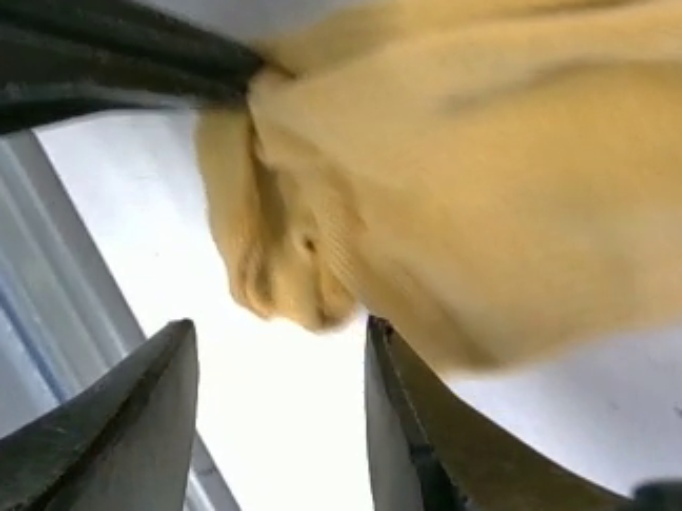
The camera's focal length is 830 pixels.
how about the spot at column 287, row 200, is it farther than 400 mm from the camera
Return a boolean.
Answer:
false
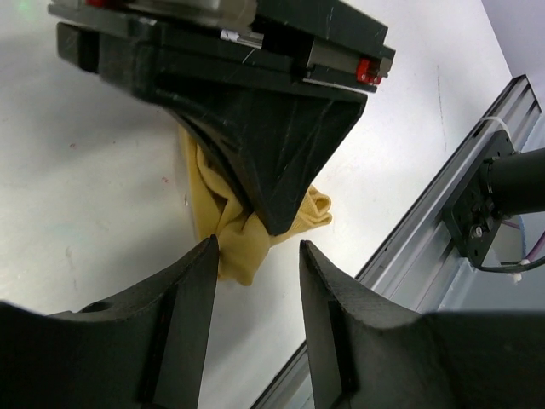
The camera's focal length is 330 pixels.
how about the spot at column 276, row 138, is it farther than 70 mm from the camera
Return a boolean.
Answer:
true
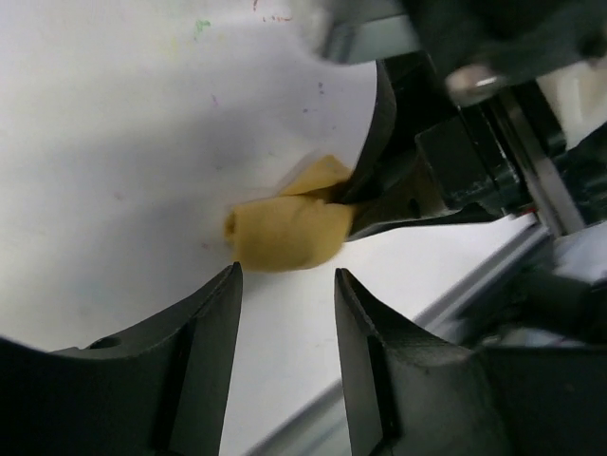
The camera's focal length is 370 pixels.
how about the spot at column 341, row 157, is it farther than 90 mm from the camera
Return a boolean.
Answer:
true
